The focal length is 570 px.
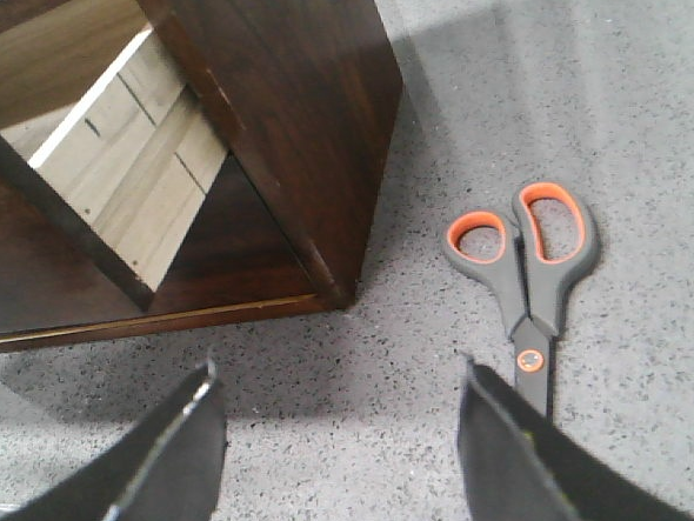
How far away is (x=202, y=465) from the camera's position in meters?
0.10

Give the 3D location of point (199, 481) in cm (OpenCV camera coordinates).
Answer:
(-2.5, 3.7, 9.8)

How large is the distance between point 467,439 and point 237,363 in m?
0.23

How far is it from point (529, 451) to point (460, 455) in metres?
0.03

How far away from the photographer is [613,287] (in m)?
0.25

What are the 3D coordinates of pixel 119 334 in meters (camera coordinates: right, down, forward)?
(-0.146, 0.047, 0.370)

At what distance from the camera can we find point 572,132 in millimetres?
325

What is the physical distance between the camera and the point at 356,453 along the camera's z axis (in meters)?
0.25

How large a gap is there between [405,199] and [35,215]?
9.01 inches

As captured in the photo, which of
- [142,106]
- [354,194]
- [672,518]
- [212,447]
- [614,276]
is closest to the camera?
[672,518]

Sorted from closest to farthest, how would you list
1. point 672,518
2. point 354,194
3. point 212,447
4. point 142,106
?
point 672,518
point 212,447
point 142,106
point 354,194

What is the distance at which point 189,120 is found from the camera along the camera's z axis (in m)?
0.21

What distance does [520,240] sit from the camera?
273mm

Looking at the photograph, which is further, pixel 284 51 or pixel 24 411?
pixel 24 411

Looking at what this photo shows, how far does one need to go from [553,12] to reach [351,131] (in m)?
0.20

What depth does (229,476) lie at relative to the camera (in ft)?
0.89

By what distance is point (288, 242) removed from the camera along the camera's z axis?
0.27 m

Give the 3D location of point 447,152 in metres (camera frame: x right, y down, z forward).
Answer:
(0.063, -0.068, 0.363)

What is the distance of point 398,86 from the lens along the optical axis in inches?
16.94

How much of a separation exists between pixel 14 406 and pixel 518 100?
38.5 cm

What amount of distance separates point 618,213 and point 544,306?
68mm

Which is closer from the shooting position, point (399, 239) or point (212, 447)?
point (212, 447)

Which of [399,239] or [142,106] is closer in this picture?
[142,106]
